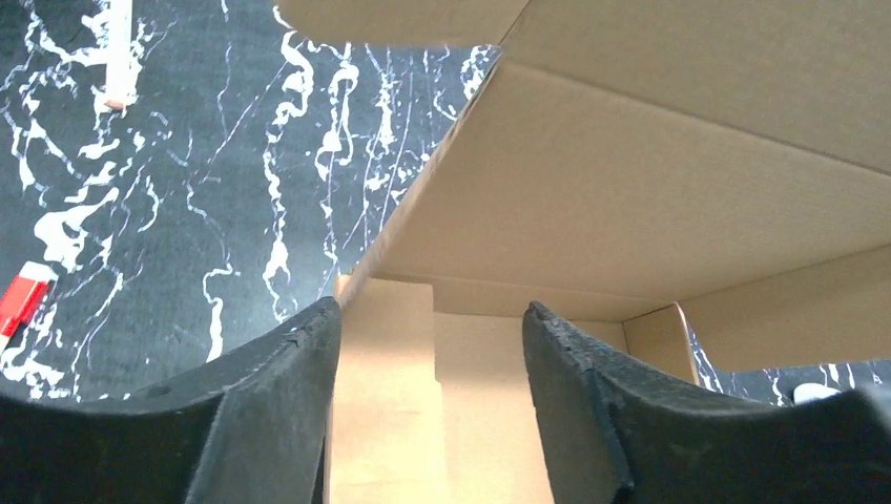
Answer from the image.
Would cropping away the left half of the photo leave the part of the box at (650, 191) in it?
Answer:
yes
Should a hand pushing the red-capped white marker at (28, 288) toward the gripper rest on its right side, camera's view?
Answer:
no
If someone wants to set a spoon beside the red-capped white marker at (28, 288) on the side opposite the gripper, which side, right or left, in the camera's view should they use?
Answer:
left
Would turning the camera right reduce the error in centring the box at (650, 191)?
Answer:
yes
